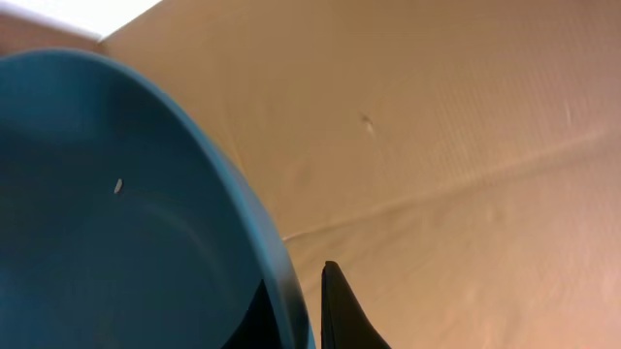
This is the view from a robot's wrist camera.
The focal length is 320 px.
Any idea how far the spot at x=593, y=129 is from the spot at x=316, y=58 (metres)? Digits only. 0.330
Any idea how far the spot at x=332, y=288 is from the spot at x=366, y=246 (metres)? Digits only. 0.371
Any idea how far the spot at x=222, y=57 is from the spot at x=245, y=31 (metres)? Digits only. 0.052
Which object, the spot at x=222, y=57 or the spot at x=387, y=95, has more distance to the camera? spot at x=222, y=57
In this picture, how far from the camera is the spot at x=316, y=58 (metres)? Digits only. 0.426
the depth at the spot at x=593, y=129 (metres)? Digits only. 0.342
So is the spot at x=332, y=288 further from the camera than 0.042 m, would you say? yes
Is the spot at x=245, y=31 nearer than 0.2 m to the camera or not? no
